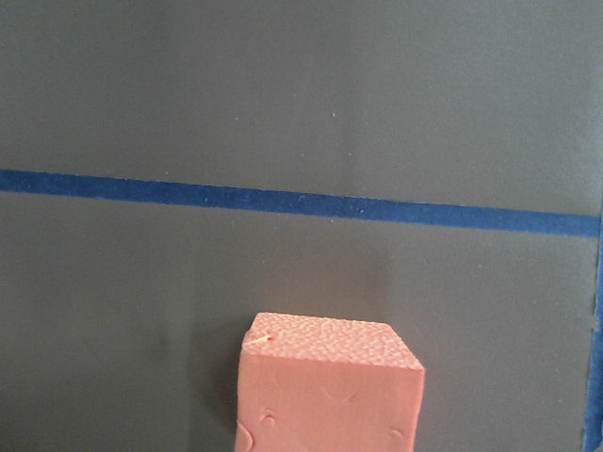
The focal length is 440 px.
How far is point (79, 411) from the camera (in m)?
0.198
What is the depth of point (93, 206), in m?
0.197
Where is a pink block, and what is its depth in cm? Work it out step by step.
Position in the image: (330, 385)
Endpoints: (238, 381), (423, 389)
Apparent size = sqrt((423 - 238)**2 + (389 - 381)**2) = 185 px
Real size ~ 5.8 cm
Depth = focal length * real size / apparent size = 440 * 5.8 / 185 = 13.8 cm
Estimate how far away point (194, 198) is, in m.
0.197
